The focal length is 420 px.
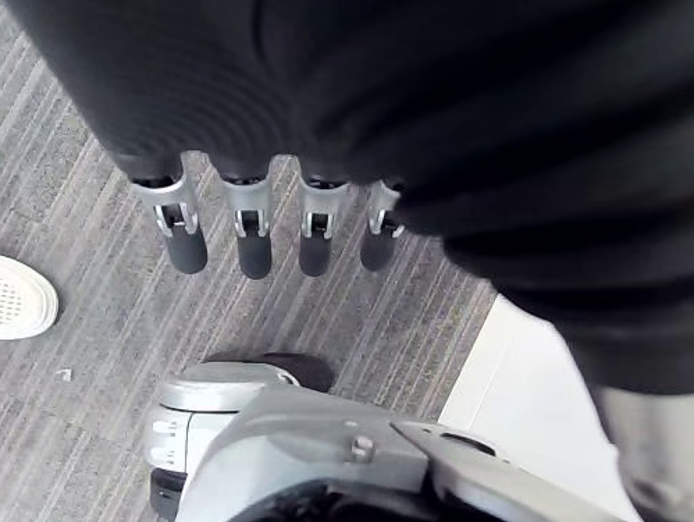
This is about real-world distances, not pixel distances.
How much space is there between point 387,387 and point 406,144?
56.3 cm

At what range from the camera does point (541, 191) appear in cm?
6.4

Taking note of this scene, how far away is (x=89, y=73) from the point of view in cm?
7.0

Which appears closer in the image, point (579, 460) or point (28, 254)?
point (579, 460)

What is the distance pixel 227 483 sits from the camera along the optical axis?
82mm

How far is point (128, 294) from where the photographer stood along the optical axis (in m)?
0.547

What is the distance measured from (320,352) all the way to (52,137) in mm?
455

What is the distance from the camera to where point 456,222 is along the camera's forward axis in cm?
7.6

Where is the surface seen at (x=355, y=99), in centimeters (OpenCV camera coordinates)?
(0.1, -2.5, 6.7)

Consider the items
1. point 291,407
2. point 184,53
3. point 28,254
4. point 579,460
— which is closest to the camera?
point 184,53

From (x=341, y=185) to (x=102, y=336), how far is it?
1.725 feet

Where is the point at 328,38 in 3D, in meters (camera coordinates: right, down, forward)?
(-0.002, -0.030, 0.058)

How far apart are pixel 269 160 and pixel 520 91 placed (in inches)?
2.41

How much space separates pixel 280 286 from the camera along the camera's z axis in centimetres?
58.2

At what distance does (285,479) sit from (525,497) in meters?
0.043

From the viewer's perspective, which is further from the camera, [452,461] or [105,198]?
[105,198]

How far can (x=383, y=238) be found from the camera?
0.167m

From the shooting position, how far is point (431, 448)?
8.6 cm

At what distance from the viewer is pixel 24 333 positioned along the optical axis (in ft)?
1.662

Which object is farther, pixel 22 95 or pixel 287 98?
pixel 22 95

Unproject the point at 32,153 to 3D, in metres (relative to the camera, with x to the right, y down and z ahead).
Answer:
(-0.408, -0.139, 0.544)

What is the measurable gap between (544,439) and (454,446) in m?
0.388

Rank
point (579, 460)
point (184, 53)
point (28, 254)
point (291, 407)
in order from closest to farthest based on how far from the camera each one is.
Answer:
1. point (184, 53)
2. point (291, 407)
3. point (579, 460)
4. point (28, 254)
